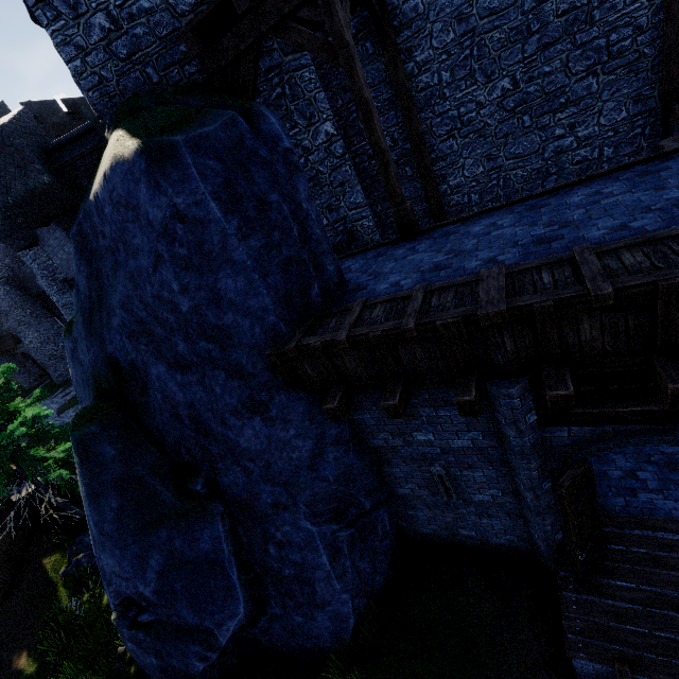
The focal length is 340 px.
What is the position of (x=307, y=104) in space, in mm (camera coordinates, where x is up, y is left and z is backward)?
(5721, 788, -8266)

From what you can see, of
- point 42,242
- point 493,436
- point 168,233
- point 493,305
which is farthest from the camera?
point 42,242

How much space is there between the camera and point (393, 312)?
16.2ft

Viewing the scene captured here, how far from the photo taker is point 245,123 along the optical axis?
5.86 meters

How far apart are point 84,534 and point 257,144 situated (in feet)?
46.1

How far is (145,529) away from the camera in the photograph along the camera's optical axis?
670 cm

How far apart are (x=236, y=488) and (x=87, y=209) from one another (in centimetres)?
642

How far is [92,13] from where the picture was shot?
23.2 ft

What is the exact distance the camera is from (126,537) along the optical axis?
6723 mm

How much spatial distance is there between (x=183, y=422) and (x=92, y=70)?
7959 mm

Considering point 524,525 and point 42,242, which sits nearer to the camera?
point 524,525

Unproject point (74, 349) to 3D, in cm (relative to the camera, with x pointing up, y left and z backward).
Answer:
(-25, 648, -831)

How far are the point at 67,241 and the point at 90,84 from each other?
12.2 feet

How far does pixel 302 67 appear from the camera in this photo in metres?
7.94

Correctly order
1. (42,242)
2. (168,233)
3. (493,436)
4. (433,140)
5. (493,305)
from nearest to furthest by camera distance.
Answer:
1. (493,305)
2. (493,436)
3. (168,233)
4. (433,140)
5. (42,242)

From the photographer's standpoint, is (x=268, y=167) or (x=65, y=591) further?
(x=65, y=591)

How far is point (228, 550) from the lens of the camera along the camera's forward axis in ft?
21.7

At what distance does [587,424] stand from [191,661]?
8.57 m

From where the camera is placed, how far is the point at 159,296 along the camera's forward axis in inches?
241

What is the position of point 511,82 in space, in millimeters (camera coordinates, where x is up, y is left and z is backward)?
(5974, -4003, -7883)

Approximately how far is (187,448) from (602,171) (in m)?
9.05

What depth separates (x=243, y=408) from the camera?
6148mm
